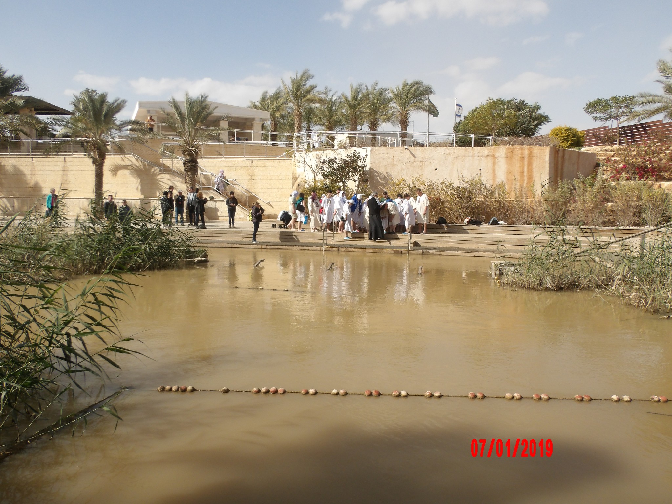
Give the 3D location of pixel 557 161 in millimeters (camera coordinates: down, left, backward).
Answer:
(-3717, -9113, -20984)

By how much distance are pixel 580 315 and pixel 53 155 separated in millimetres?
28726

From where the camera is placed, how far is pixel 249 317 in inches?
287

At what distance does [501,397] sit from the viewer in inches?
182

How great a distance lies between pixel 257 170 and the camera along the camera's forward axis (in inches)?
1099

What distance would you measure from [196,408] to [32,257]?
387 cm

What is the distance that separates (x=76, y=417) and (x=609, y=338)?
19.9 ft

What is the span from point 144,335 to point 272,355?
1.82 m

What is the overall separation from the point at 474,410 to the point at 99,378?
11.7ft

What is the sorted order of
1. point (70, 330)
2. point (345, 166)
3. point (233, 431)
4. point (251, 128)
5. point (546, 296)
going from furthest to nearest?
point (251, 128), point (345, 166), point (546, 296), point (70, 330), point (233, 431)

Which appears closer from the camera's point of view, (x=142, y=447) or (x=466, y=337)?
(x=142, y=447)

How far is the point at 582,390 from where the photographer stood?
4.84 meters

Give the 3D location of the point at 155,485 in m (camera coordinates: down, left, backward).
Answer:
(1.50, 1.16, -3.29)

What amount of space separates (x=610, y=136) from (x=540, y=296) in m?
24.5

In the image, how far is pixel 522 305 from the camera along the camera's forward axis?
839 cm

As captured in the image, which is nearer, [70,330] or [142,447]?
[142,447]

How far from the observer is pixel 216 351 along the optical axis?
5.81 meters

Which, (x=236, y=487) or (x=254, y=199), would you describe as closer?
(x=236, y=487)

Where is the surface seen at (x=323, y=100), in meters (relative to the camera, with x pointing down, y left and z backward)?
(-9.56, 0.78, -32.22)

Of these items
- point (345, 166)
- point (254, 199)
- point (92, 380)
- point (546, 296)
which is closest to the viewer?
point (92, 380)

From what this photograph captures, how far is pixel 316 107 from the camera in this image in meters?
34.0

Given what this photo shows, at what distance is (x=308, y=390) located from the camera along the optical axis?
4.66 meters

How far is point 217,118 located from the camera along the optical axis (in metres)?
37.3
